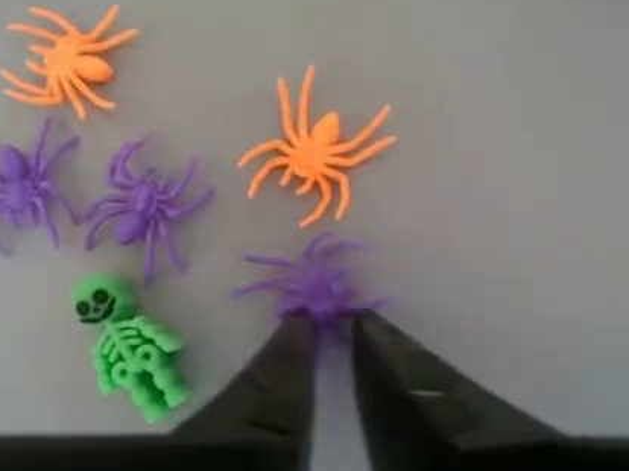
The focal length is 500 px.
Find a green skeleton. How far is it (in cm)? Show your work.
Pixel: (132, 345)
Endpoints: (112, 275), (157, 420)
Size in pixels = sqrt((157 - 112)^2 + (420 - 275)^2) = 152 px
Real size ≈ 3.7 cm
Depth = focal length * real size / size in pixels = 500 * 3.7 / 152 = 12.2 cm
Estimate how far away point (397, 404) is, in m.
0.079
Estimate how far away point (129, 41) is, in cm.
12.8
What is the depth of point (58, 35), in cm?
12.7
